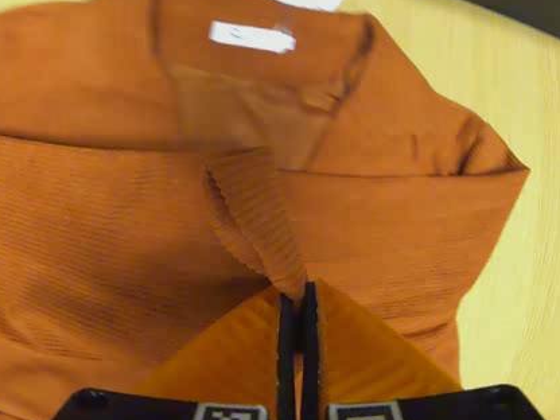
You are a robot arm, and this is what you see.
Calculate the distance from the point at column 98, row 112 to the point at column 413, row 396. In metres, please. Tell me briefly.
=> 0.237 m or so.
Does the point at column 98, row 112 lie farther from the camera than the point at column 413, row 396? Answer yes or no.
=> yes
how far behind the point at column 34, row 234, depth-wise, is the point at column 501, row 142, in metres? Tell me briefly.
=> About 0.068 m.
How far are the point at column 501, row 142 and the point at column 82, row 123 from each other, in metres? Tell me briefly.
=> Just about 0.293 m.
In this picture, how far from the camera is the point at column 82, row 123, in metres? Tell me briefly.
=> Its depth is about 0.240 m.
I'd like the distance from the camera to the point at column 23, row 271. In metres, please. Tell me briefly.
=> 0.221 m.
